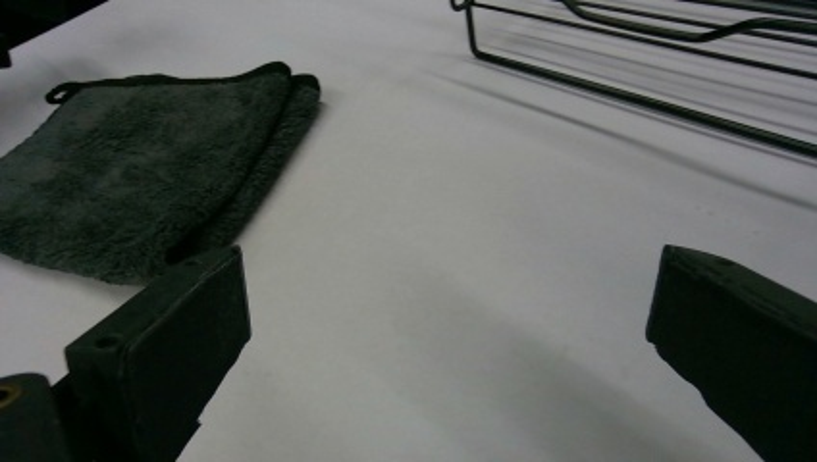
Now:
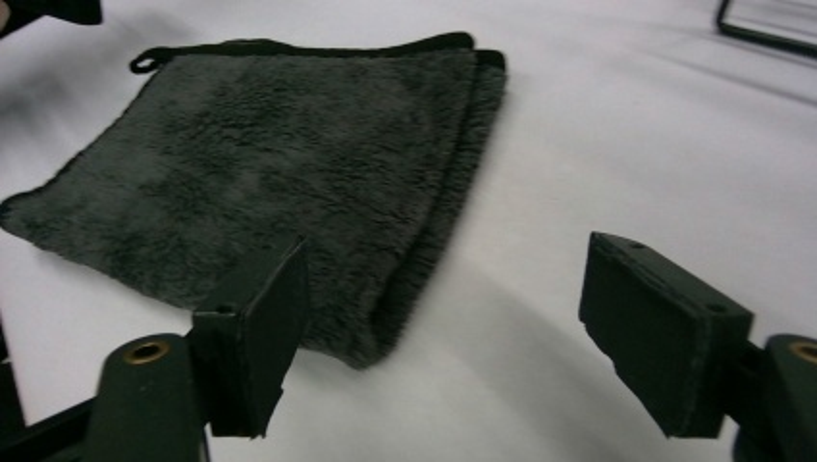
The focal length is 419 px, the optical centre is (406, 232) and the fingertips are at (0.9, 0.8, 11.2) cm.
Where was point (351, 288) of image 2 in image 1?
[154, 230]
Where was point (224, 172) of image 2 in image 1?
[99, 170]
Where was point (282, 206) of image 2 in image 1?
[133, 189]
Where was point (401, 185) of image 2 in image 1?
[219, 170]
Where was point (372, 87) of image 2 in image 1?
[219, 104]
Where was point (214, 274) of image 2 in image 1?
[72, 236]
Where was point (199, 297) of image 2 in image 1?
[60, 253]
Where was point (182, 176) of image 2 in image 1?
[67, 175]
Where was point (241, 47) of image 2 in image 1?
[135, 80]
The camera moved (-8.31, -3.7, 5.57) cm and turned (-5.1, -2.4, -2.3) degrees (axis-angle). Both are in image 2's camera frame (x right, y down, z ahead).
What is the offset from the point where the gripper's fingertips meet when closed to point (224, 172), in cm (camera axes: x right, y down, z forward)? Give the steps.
Match in image 1: (99, 170)
Lens distortion: small
Without the rotation = (99, 170) rotated by (5.1, 2.4, 2.3) degrees = (123, 122)
Parallax in x = 123 − 224 = -101 px
Pixels from centre = 123 − 406 = -283 px
Depth = (focal length × move right − pixels from centre × move ahead) ÷ parallax = (419 × (-8.31) − (-283) × 5.57) ÷ (-101) = (-3481.89 − (-1576.31)) ÷ (-101) = -1905.58 ÷ (-101) = 18.9 cm
Right of the camera = (x − centre x) × depth ÷ focal length = (224 − 406) × 18.9 ÷ 419 = -8.2 cm
Down from the camera = (y − centre y) × depth ÷ focal length = (172 − 232) × 18.9 ÷ 419 = -2.7 cm
From the fingertips = (right, down, depth) − fingertips = (-8.2, -2.7, 18.9) − (0.9, 0.8, 11.2) = (-9.1, -3.5, 7.7) cm
If I closed now, would that point be between the fingertips? no
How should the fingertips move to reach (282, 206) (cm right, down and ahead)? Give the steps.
Match in image 1: (133, 189)
Lens distortion: small
Without the rotation = (133, 189) rotated by (5.1, 2.4, 2.3) degrees = (156, 142)
Parallax in x = 156 − 282 = -126 px
Pixels from centre = 156 − 406 = -250 px
Depth = (focal length × move right − pixels from centre × move ahead) ÷ parallax = (419 × (-8.31) − (-250) × 5.57) ÷ (-126) = (-3481.89 − (-1392.5)) ÷ (-126) = -2089.39 ÷ (-126) = 16.6 cm
Right of the camera = (x − centre x) × depth ÷ focal length = (282 − 406) × 16.6 ÷ 419 = -4.9 cm
Down from the camera = (y − centre y) × depth ÷ focal length = (206 − 232) × 16.6 ÷ 419 = -1.0 cm
From the fingertips = (right, down, depth) − fingertips = (-4.9, -1.0, 16.6) − (0.9, 0.8, 11.2) = (-5.8, -1.8, 5.4) cm
If I closed now, would that point be between the fingertips? no
